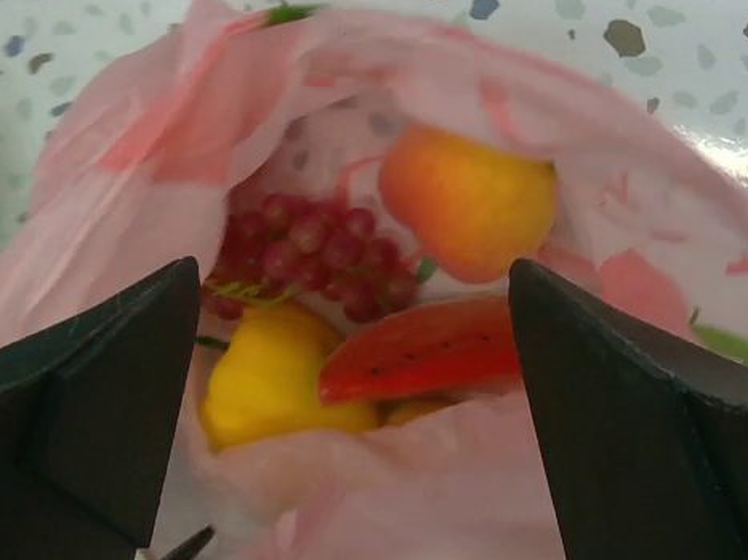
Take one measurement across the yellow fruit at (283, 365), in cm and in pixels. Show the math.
Real span ~ 6.1 cm
Edges: (276, 304), (291, 432)
Span in the image = sqrt((291 - 276)**2 + (432 - 304)**2) = 129 px
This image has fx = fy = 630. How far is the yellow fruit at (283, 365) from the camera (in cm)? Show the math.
Distance = focal length * real span / span in the image = 630 * 6.1 / 129 = 29.8 cm
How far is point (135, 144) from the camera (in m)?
0.231
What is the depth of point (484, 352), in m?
0.280
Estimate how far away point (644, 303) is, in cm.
29.8
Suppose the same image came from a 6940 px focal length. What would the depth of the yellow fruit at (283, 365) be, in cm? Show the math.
Distance = focal length * real span / span in the image = 6940 * 6.1 / 129 = 328.2 cm
